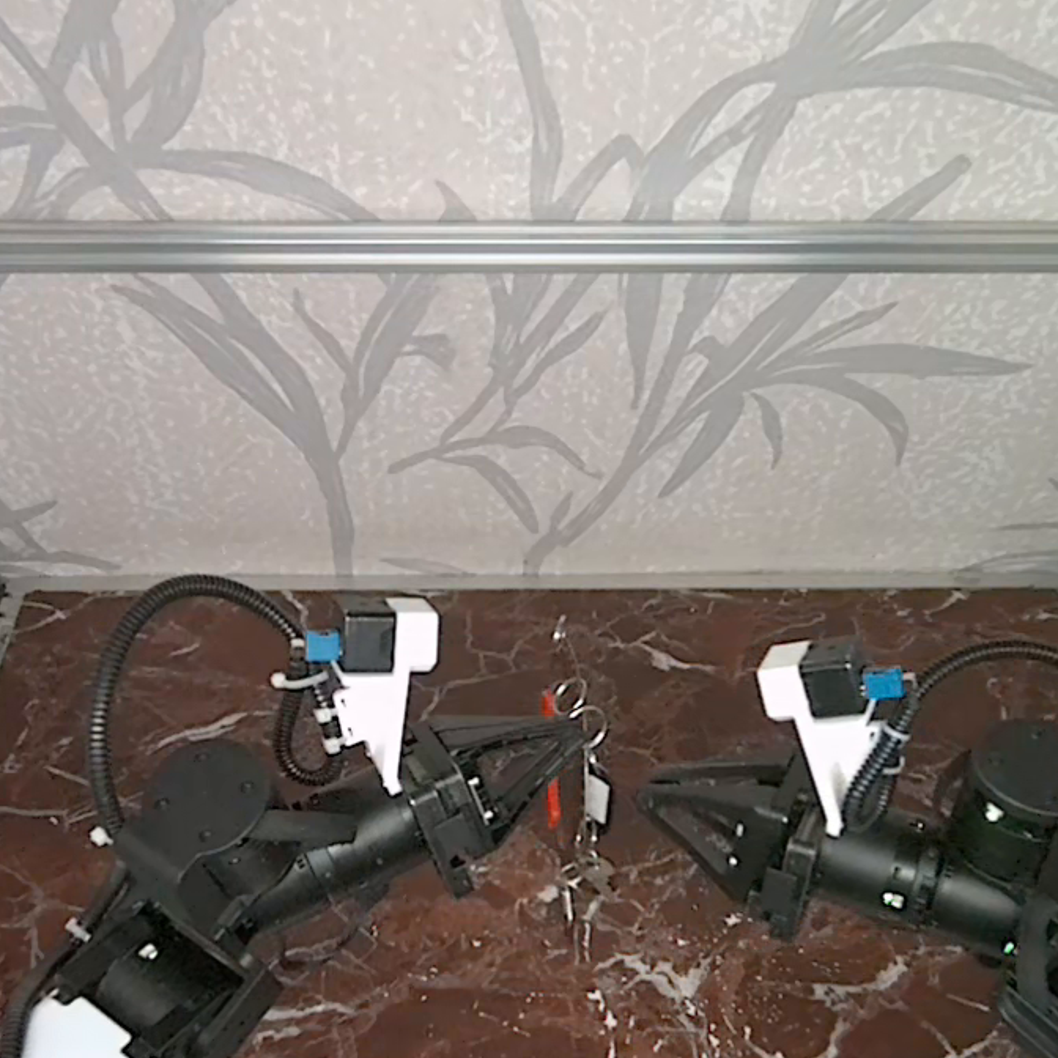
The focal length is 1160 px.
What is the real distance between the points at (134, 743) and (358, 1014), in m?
0.360
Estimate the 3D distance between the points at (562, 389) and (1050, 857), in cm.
72.9
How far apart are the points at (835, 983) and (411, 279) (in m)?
0.701
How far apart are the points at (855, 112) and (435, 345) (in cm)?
39.8
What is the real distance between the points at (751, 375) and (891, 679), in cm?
62.6
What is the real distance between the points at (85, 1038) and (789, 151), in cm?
83.9
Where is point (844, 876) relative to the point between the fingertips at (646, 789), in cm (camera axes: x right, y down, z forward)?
9.1, 3.8, -6.1
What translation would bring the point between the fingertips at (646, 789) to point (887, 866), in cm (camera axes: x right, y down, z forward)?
10.9, 3.2, -7.0
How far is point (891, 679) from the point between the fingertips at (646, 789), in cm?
15.2
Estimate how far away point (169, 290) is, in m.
1.021
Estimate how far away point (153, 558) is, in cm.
126.9
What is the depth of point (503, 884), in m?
1.014
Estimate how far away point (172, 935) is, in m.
0.564
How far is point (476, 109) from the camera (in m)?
0.911
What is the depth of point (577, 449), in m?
1.160
